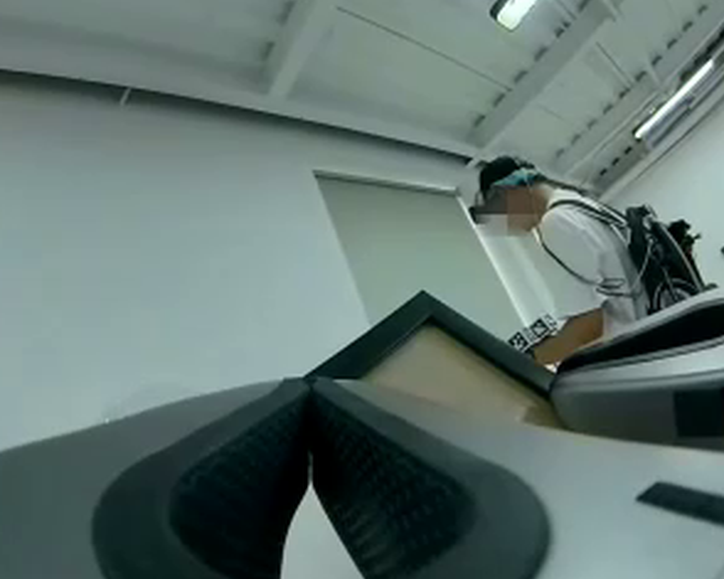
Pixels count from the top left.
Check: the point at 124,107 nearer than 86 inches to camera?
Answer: Yep.
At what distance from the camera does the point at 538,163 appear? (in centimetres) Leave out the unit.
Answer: 362.2
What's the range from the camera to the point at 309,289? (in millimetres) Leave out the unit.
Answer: 1512
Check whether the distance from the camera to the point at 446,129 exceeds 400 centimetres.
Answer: Nope.
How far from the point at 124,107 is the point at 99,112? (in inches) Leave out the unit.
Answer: 5.1
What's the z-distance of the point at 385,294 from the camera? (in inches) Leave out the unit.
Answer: 71.7
